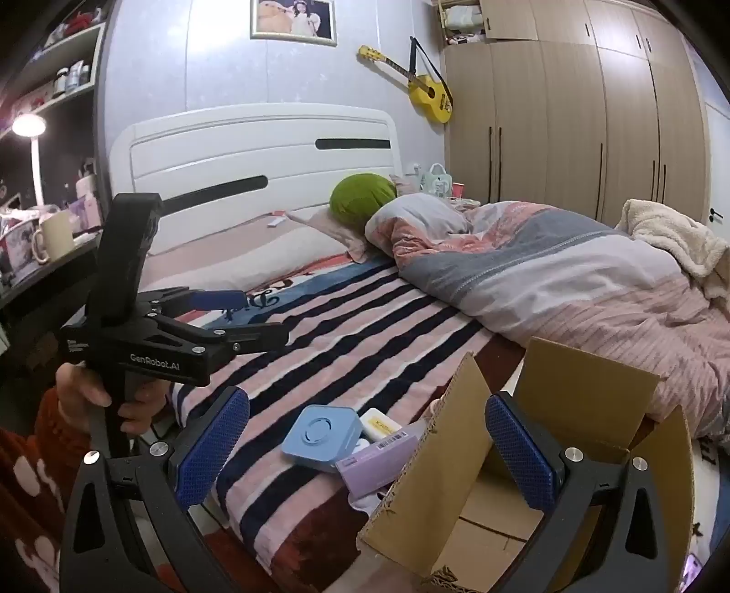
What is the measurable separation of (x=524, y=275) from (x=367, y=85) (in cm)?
154.2

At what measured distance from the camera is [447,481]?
14.4 centimetres

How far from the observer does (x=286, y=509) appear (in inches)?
9.62

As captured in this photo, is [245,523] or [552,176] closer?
[245,523]

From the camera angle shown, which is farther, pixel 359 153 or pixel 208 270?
pixel 359 153

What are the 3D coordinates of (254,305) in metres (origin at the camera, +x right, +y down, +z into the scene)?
(-0.257, -0.013, 0.626)

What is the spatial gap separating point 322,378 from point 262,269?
1.329 ft

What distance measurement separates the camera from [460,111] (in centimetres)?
171.3

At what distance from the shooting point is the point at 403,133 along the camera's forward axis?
1.606 meters

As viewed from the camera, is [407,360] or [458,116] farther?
[458,116]

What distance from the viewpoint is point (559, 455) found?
6.4cm

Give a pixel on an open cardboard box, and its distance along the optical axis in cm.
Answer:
(588, 388), 16.0 cm

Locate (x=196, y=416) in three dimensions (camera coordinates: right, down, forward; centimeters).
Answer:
(-26.6, 16.9, 36.8)

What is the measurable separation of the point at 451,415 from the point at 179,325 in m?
0.175

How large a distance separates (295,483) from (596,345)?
0.456 meters

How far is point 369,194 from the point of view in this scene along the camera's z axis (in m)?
0.847

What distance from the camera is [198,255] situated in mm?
724

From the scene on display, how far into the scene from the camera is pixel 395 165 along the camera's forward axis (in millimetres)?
1508
